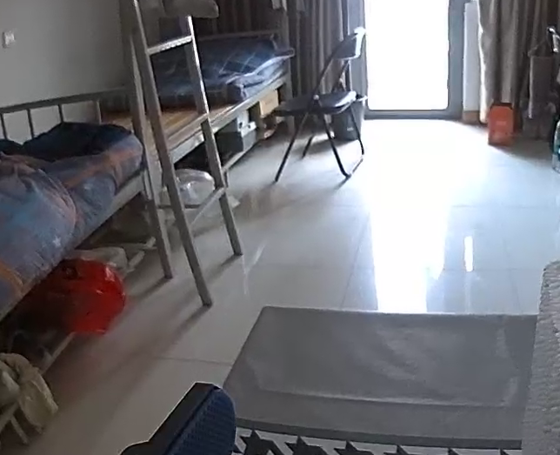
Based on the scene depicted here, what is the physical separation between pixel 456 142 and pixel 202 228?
171.6 centimetres

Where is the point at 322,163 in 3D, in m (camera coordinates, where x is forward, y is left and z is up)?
(3.086, -0.239, 0.364)

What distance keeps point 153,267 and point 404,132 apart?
203.9 cm

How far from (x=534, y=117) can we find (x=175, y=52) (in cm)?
234.2

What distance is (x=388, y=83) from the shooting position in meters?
3.70

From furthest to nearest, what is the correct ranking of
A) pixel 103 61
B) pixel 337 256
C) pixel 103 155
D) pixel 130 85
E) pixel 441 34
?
pixel 441 34 > pixel 103 61 > pixel 337 256 > pixel 130 85 > pixel 103 155

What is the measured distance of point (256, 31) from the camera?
360.1cm

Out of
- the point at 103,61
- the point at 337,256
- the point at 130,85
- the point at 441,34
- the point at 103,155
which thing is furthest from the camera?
the point at 441,34

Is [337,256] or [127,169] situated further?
[337,256]

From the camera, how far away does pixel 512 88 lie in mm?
3215

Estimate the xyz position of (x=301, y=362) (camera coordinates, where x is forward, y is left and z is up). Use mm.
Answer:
(440, -15, -112)

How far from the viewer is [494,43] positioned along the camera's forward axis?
3180 mm

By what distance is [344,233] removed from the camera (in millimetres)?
2292

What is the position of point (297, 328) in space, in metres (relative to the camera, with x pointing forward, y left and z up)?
(0.484, -0.014, -0.091)

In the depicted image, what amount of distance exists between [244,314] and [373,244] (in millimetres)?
656

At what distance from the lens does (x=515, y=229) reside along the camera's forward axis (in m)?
2.14

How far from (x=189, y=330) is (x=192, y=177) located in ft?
2.60

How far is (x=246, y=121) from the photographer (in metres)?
3.12

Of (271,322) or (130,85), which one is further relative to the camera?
(130,85)

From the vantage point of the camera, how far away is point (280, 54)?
333.2 centimetres

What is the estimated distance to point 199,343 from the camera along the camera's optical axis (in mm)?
1704

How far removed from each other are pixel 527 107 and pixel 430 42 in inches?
34.96

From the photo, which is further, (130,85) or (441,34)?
(441,34)
